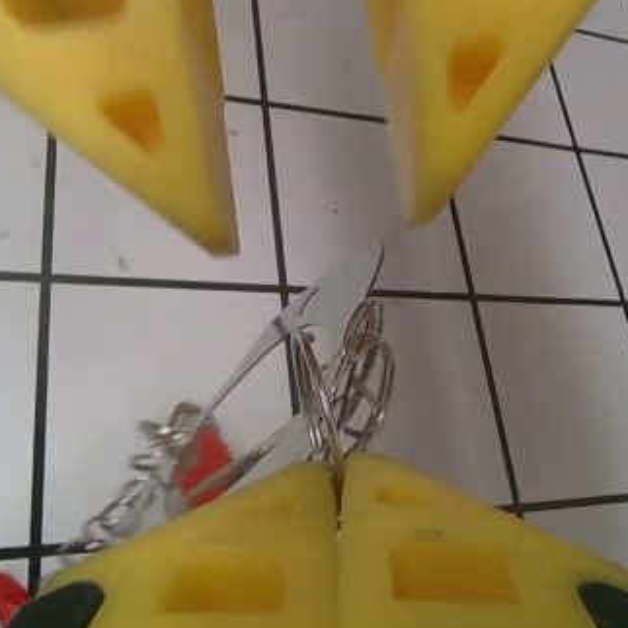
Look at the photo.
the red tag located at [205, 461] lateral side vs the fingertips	Left
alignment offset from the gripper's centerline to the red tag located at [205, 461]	Left by 1.8 in, then down by 5.5 in
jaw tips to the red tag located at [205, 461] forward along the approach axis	6.0 in
